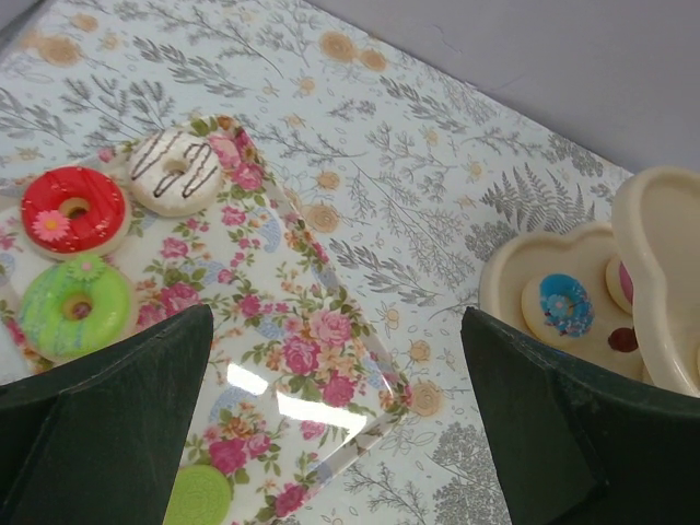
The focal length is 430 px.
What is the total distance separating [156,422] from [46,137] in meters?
0.322

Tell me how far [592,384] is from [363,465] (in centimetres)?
27.6

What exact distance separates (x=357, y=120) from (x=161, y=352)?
365mm

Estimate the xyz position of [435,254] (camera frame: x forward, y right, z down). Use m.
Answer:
(0.404, 0.089, -0.011)

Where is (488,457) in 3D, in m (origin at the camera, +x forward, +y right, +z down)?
(0.356, 0.123, 0.160)

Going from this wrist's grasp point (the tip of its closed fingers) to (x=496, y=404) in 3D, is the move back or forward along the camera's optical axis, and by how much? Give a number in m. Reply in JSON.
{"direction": "back", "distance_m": 0.031}

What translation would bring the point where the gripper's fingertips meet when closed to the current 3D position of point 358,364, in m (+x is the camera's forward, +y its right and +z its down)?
(0.195, 0.015, 0.061)

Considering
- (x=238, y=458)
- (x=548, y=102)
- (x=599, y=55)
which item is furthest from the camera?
(x=548, y=102)

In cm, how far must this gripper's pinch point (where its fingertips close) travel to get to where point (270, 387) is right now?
19.1

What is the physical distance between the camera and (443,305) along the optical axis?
38.9cm

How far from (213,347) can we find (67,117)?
220 mm

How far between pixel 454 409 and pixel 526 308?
0.380 ft

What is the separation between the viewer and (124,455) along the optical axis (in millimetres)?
90

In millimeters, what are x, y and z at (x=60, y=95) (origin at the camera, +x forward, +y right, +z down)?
(344, -228, -139)

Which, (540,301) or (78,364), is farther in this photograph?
(540,301)

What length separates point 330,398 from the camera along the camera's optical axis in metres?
0.329

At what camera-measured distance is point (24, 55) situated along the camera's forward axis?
34.6 cm

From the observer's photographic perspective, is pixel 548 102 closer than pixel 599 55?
No

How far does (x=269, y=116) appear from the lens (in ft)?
1.304

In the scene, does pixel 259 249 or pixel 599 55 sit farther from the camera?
pixel 599 55

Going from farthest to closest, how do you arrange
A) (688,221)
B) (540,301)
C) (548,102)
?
(548,102), (540,301), (688,221)

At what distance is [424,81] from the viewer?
473 mm

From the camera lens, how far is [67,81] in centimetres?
35.0

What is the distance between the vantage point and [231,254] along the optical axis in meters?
0.341

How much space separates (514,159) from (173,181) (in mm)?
362

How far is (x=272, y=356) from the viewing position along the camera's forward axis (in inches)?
12.83

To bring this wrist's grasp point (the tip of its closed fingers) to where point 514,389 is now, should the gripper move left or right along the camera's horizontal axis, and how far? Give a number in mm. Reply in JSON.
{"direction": "right", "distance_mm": 44}
